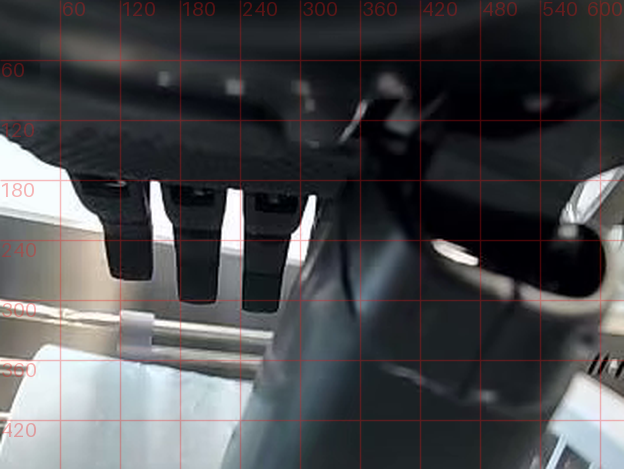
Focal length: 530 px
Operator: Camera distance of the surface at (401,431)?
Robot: 0.057 meters
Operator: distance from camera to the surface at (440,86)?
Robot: 0.057 meters
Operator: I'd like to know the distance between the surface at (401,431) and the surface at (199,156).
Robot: 0.044 meters
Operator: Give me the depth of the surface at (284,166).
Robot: 0.073 meters
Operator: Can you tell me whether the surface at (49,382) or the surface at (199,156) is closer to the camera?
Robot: the surface at (199,156)
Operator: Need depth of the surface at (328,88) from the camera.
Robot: 0.058 meters
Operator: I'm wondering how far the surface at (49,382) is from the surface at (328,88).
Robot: 0.104 meters
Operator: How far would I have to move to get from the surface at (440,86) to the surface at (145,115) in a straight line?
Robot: 0.033 meters
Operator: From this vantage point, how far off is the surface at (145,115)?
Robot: 0.063 meters
